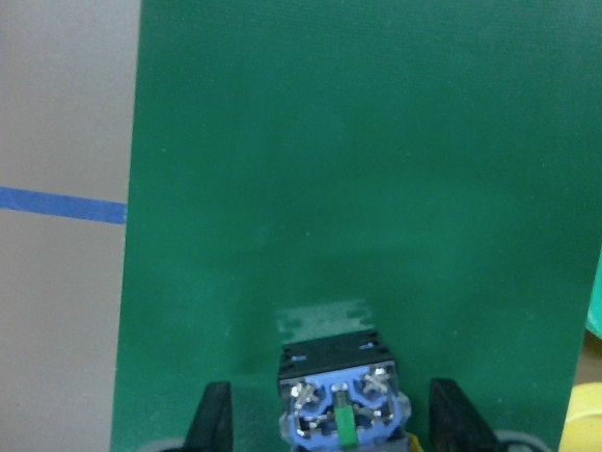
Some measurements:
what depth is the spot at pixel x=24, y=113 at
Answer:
Roughly 21.6 centimeters
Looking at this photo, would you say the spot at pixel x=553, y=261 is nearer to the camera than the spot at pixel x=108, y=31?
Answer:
Yes
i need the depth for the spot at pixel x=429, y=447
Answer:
Roughly 16.1 centimeters
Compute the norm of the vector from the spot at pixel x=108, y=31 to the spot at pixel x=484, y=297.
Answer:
Roughly 18.7 centimeters
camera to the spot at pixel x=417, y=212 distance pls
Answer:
Roughly 15.0 centimeters
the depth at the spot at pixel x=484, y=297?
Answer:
Roughly 15.4 centimeters
